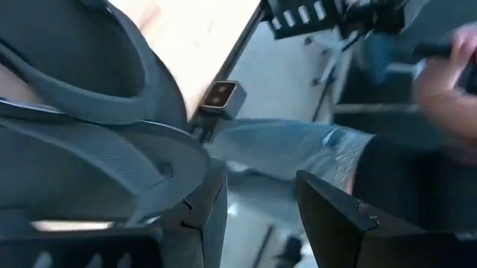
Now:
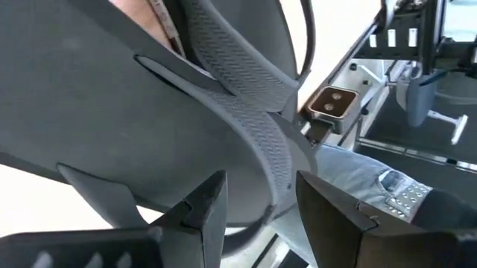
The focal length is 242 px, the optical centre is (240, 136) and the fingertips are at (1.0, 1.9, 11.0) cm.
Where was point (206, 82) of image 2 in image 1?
[51, 117]
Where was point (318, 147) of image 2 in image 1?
[214, 135]
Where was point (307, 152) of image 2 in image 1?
[193, 144]
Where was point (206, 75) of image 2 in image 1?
[49, 112]
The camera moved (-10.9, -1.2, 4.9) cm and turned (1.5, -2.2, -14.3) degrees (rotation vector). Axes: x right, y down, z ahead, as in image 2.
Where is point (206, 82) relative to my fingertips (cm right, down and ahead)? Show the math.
Match in image 1: (51, 117)
Lens distortion: small
With the camera's turn undone = (51, 117) rotated by (-1.5, 2.2, 14.3) degrees = (75, 80)
Parallax in x = 75 - 206 = -131 px
Pixels from centre = 75 - 240 = -165 px
Depth = (focal length · move right - pixels from centre · move ahead) / parallax = (242 · (-10.9) - (-165) · 4.9) / (-131) = (-2637.8 - (-808.5)) / (-131) = -1829.3 / (-131) = 14.0 cm
Right of the camera = (x - centre x) · depth / focal length = (206 - 240) · 14.0 / 242 = -2.0 cm
Down from the camera = (y - centre y) · depth / focal length = (82 - 136) · 14.0 / 242 = -3.1 cm
Offset = (right, down, depth) - fingertips = (-2.0, -3.1, 14.0) - (1.0, 1.9, 11.0) = (-3.0, -5.0, 3.0) cm
Between the fingers? no
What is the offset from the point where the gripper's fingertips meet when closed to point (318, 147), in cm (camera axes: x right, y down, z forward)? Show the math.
Match in image 1: (214, 135)
Lens distortion: small
With the camera's turn undone = (214, 135) rotated by (-1.5, 2.2, 14.3) degrees = (224, 136)
Parallax in x = 224 - 318 = -94 px
Pixels from centre = 224 - 240 = -16 px
Depth = (focal length · move right - pixels from centre · move ahead) / parallax = (242 · (-10.9) - (-16) · 4.9) / (-94) = (-2637.8 - (-78.4)) / (-94) = -2559.4 / (-94) = 27.2 cm
Right of the camera = (x - centre x) · depth / focal length = (318 - 240) · 27.2 / 242 = 8.8 cm
Down from the camera = (y - centre y) · depth / focal length = (147 - 136) · 27.2 / 242 = 1.2 cm
Offset = (right, down, depth) - fingertips = (8.8, 1.2, 27.2) - (1.0, 1.9, 11.0) = (7.8, -0.7, 16.2) cm
Between the fingers? no
